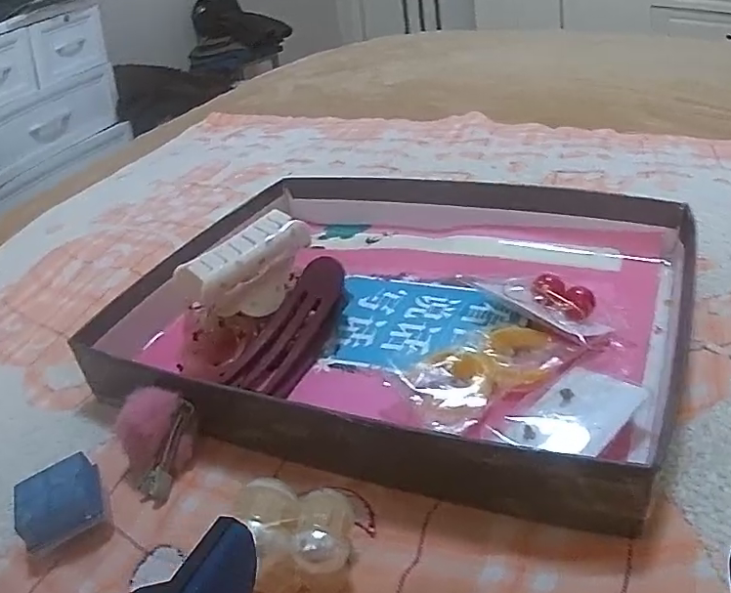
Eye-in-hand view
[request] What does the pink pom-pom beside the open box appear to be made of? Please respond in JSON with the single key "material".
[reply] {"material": "fluffy fibre or faux fur"}
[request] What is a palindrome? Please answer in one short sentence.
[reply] A palindrome is a word or phrase that reads the same forwards and backwards.
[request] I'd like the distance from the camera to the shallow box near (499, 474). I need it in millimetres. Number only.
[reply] 196
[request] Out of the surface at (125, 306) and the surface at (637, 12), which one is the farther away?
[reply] surface at (637, 12)
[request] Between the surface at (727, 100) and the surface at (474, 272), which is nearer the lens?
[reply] surface at (474, 272)
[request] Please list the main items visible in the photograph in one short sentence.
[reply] The photograph shows a shallow box holding hair clips and small packaged items, with a fluffy pom-pom, a small blue block and a translucent rounded object nearby, and white drawers in the background.
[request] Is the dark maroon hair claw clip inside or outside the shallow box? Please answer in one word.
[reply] Inside
